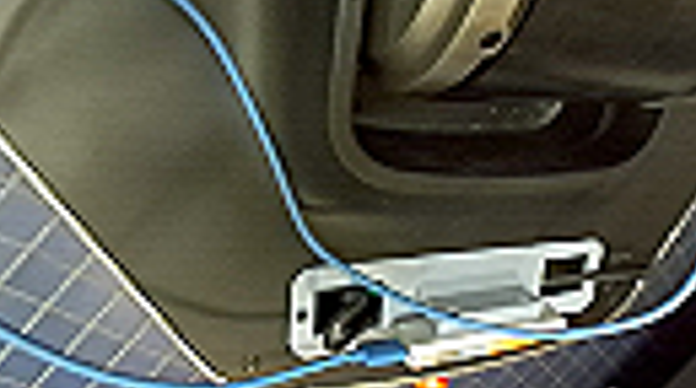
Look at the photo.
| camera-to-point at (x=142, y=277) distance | 8 in. |
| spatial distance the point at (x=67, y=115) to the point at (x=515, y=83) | 7 in. |
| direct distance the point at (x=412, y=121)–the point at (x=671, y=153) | 7 in. |
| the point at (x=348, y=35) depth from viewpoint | 7 in. |
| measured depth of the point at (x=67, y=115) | 7 in. |
